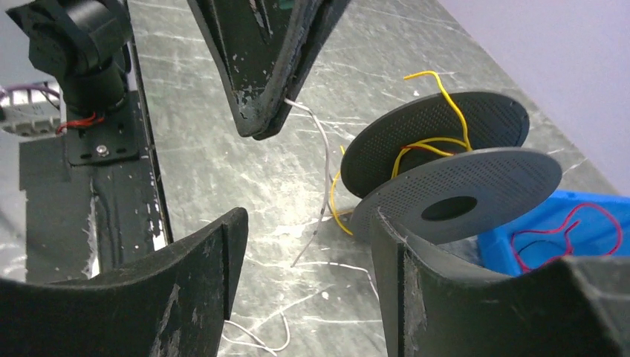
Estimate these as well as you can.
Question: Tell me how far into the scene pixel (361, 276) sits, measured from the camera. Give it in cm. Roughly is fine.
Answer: 37cm from the camera.

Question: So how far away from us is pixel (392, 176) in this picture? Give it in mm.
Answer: Roughly 347mm.

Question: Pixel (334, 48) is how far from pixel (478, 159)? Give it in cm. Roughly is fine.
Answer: Somewhere around 43cm.

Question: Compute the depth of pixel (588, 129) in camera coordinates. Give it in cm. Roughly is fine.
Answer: It's about 59cm away.

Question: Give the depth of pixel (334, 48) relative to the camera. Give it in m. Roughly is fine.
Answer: 0.60m from the camera.

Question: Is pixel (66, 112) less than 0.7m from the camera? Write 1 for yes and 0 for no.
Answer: 1

